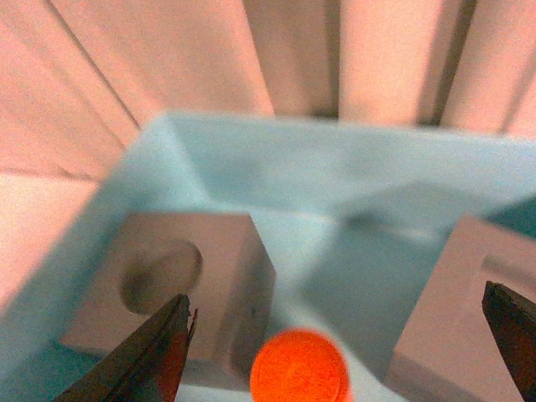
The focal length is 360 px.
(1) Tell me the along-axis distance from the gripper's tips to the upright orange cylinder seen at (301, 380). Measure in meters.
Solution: 0.026 m.
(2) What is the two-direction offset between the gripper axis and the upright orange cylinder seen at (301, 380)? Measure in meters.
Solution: Left by 0.004 m; down by 0.072 m.
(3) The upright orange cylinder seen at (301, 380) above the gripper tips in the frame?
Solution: No.
